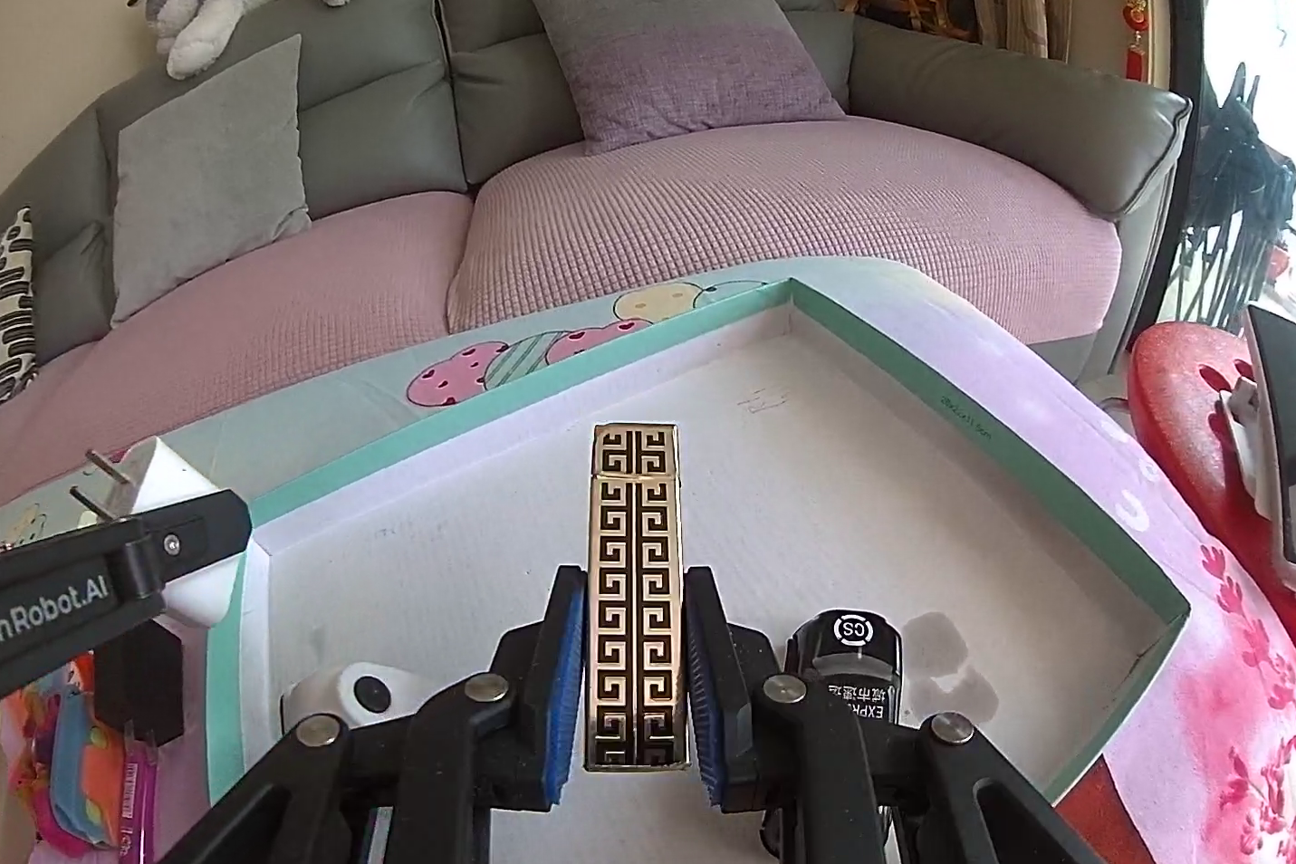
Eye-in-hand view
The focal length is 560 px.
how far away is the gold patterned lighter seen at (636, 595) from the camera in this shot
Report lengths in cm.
Approximately 11.0 cm.
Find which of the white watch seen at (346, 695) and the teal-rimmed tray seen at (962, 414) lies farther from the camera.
I think the teal-rimmed tray.
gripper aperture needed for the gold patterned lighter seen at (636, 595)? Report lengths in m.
Somewhere near 0.019 m.
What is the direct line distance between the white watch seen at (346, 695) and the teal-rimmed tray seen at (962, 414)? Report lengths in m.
The distance is about 0.218 m.
